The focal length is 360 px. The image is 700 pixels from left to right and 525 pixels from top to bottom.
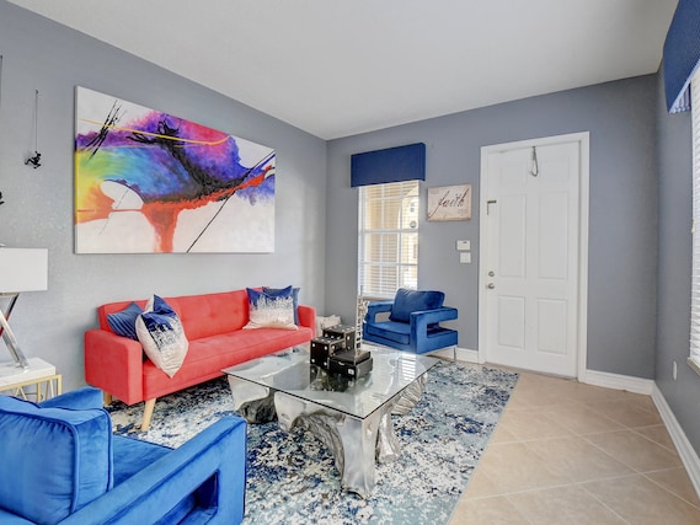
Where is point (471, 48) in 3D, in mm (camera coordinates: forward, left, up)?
(2755, -936, 1644)

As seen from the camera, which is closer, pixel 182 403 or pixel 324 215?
pixel 182 403

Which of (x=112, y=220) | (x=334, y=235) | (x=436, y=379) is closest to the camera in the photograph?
(x=112, y=220)

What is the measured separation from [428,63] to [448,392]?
276cm

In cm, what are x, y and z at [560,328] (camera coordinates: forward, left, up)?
(349, -205, -65)

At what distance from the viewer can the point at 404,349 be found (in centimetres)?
344

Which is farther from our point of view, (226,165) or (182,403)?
(226,165)

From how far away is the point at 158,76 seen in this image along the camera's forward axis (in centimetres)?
308

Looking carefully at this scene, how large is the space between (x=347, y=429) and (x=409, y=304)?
2316mm

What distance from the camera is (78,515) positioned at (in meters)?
0.82

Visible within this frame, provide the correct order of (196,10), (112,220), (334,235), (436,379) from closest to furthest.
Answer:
(196,10) → (112,220) → (436,379) → (334,235)

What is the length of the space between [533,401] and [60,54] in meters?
4.37

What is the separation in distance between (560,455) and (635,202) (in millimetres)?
2293

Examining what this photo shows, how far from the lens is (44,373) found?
215 centimetres

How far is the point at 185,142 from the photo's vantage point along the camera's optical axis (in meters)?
3.25

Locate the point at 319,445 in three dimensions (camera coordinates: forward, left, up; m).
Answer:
(2.17, 0.19, -1.11)

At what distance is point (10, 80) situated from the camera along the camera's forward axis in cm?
232

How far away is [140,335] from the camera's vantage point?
235cm

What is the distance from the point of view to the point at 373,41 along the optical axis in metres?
2.68

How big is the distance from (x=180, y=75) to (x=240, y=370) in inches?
106

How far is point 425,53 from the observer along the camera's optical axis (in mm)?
2830

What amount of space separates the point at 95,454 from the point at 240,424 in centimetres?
50

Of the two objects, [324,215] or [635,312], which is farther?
[324,215]
